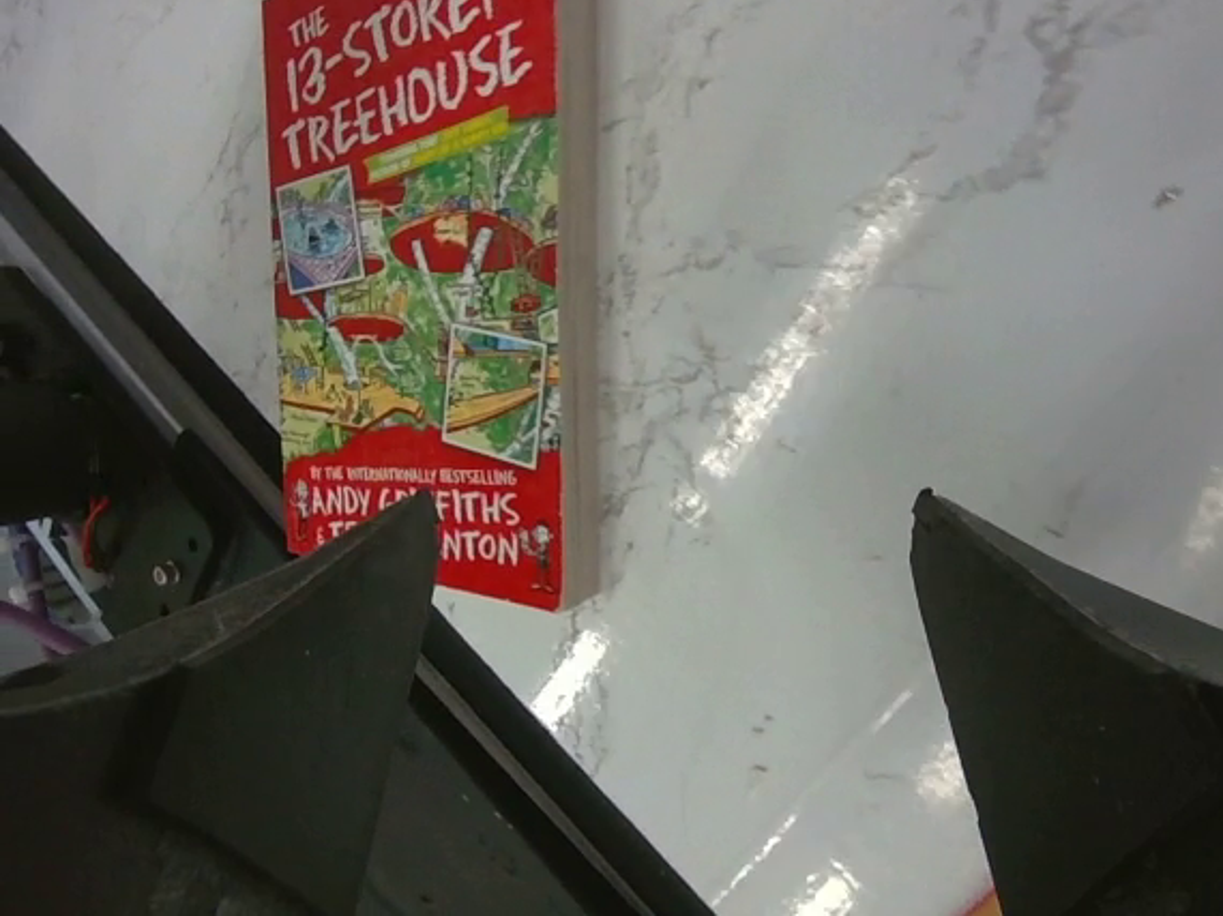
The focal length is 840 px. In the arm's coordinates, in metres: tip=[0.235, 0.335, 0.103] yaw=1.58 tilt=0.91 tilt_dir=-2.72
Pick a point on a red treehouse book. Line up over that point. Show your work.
Red treehouse book: at (432, 112)
Spot straight below the gripper: (827, 462)
Error right in the picture ≈ -0.119 m
Error up in the picture ≈ 0.105 m
Picture right, in the arm's axes = (cos(yaw), sin(yaw)) = (cos(1.58), sin(1.58)) = (-0.009, 1.000)
Picture up, in the arm's axes = (-sin(yaw), cos(yaw)) = (-1.000, -0.009)
Move = error right * picture right + error up * picture up = -0.119 * (-0.009, 1.000) + 0.105 * (-1.000, -0.009) = (-0.104, -0.120) m
Goal = tip + move = (0.235, 0.335) + (-0.104, -0.120) = (0.131, 0.215) m
Distance to move = sqrt((-0.104)^2 + (-0.120)^2) = 0.159 m
Lined up before the move (within 0.02 m)? 0.159 >= 0.02, so no
